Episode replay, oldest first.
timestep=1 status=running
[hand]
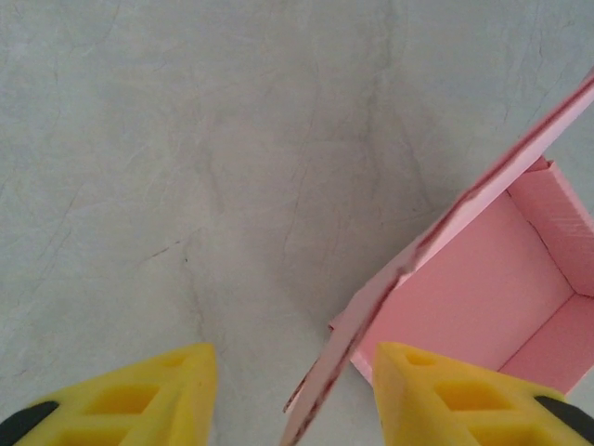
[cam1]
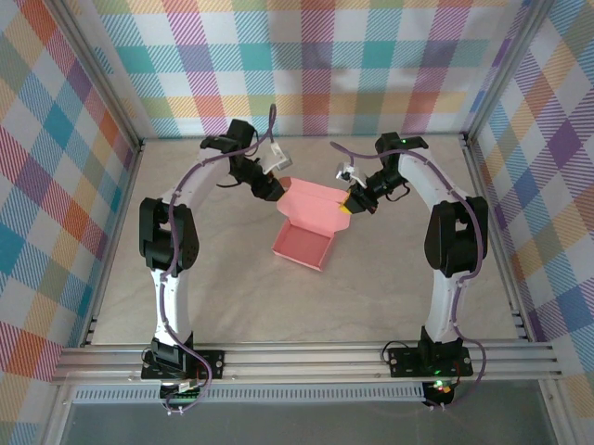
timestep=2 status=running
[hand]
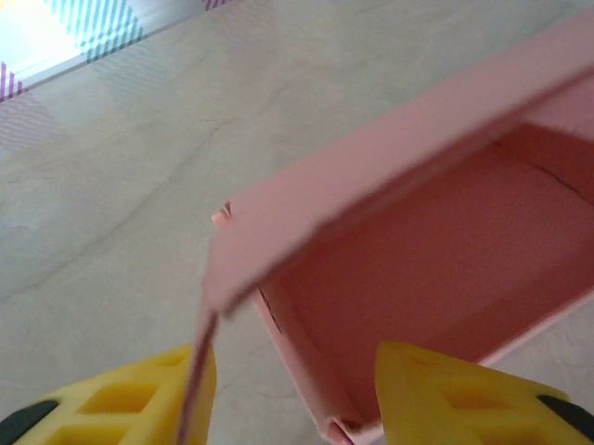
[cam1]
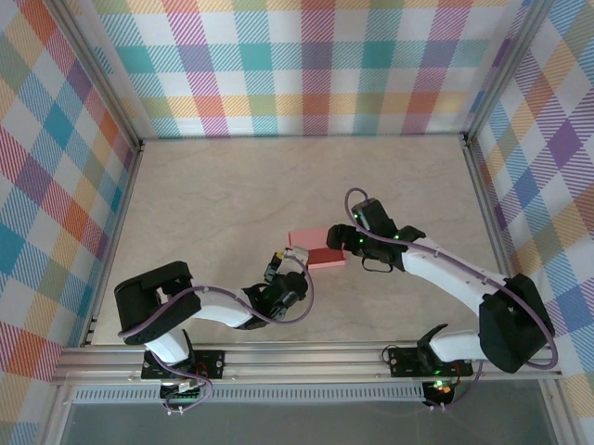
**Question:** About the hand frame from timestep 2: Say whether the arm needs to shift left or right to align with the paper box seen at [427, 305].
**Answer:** I'd say right.

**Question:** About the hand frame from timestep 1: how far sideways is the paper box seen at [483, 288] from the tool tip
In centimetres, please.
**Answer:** Something like 12.3 cm to the right.

